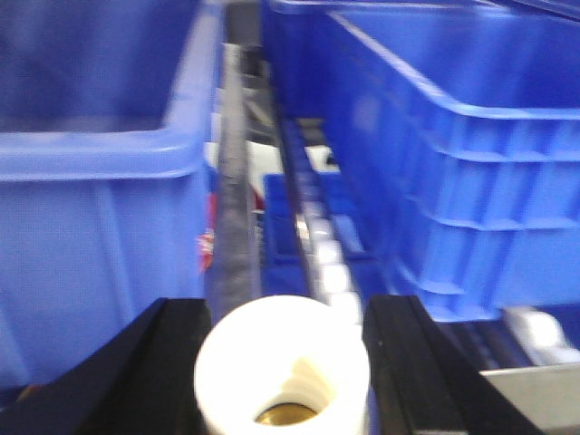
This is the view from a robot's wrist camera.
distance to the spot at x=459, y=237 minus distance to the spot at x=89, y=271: 92 millimetres
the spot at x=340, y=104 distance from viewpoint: 551 millimetres
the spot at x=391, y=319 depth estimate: 99 millimetres
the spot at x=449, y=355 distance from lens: 86 millimetres
